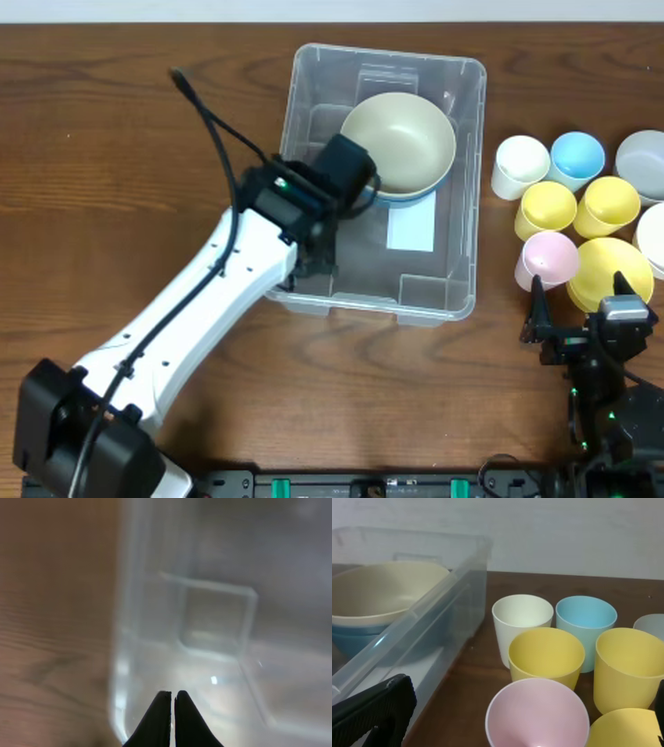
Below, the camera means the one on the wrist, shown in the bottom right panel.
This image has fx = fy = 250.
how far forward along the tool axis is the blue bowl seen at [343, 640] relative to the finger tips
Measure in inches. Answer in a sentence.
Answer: In the gripper's forward direction, the gap from the tips to the blue bowl seen at [343, 640] measures 6.3in.
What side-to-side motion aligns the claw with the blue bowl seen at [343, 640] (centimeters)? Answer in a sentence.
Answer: The lateral offset of the blue bowl seen at [343, 640] from the gripper fingertips is 20.6cm left.
